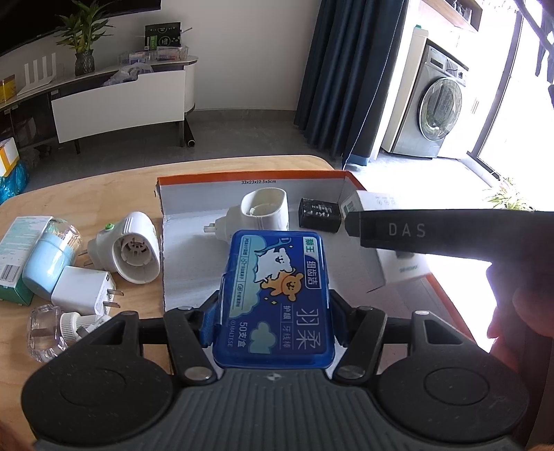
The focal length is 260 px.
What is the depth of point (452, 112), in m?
1.39
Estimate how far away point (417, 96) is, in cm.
124.0
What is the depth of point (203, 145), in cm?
119.9
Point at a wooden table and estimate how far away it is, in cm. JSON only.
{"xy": [103, 187], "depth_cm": 29.2}
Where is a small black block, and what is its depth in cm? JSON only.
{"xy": [319, 215], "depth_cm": 27.2}
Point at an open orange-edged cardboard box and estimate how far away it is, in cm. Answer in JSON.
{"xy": [249, 175], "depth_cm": 26.8}
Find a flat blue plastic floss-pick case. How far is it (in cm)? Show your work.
Pixel: (277, 298)
Edge pixels: (219, 298), (328, 300)
Size in the image = √((328 - 219)² + (300 - 298)²) = 109 px
True size ≈ 5.3 cm
Distance = focal length × true size / size in the image = 260 × 5.3 / 109 = 12.6 cm
